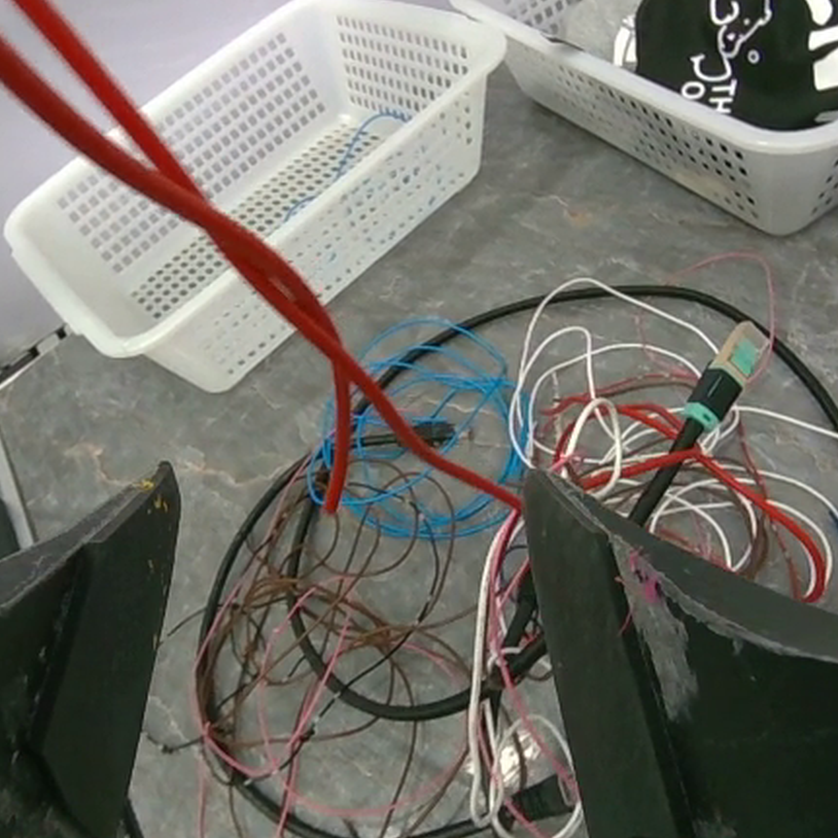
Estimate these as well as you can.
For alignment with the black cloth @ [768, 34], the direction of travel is right.
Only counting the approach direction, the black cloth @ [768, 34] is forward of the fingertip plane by 334 mm.
